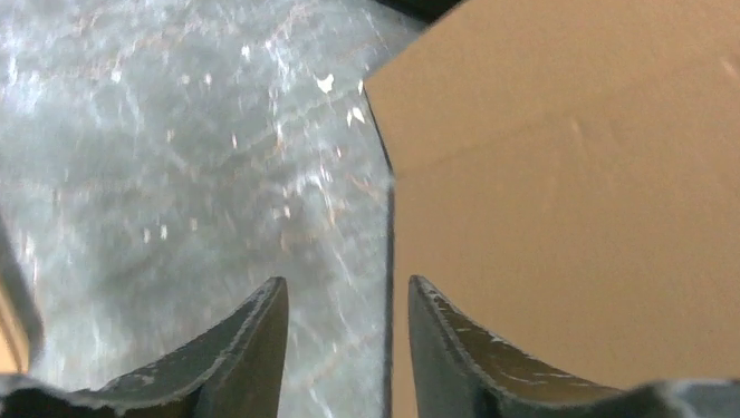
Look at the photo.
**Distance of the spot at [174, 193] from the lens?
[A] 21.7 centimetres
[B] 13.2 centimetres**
[A] 21.7 centimetres

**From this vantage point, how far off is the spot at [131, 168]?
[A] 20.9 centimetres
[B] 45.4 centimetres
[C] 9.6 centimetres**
[A] 20.9 centimetres

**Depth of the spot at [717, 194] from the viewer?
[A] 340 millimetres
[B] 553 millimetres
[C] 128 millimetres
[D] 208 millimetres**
[C] 128 millimetres

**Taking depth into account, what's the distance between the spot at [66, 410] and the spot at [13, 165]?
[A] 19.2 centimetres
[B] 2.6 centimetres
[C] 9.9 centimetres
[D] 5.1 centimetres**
[A] 19.2 centimetres

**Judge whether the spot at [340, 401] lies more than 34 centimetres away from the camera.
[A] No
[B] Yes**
[A] No

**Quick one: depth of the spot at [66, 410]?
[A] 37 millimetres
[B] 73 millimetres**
[A] 37 millimetres

